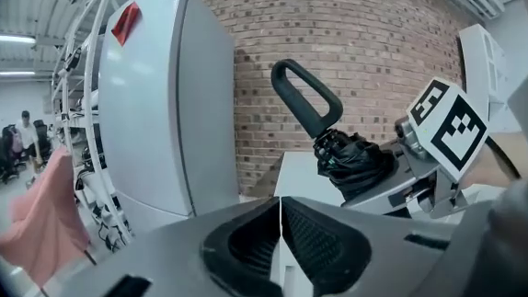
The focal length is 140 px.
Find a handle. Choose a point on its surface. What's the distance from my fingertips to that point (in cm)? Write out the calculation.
Where the fingertips would meet: at (286, 193), depth ≈ 11.0 cm
Handle: at (315, 124), depth ≈ 18.0 cm
Forward = object depth - fingertip depth = 18.0 - 11.0 = 7.0 cm
Right of the fingertips ≈ 4.4 cm
Down from the fingertips ≈ -6.0 cm
Total distance = √(forward² + right² + down²) = √(7.0² + 4.4² + (-6.0)²) = 10.2 cm
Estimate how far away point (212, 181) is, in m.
0.592
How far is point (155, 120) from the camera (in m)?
0.335
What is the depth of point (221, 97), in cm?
68.6
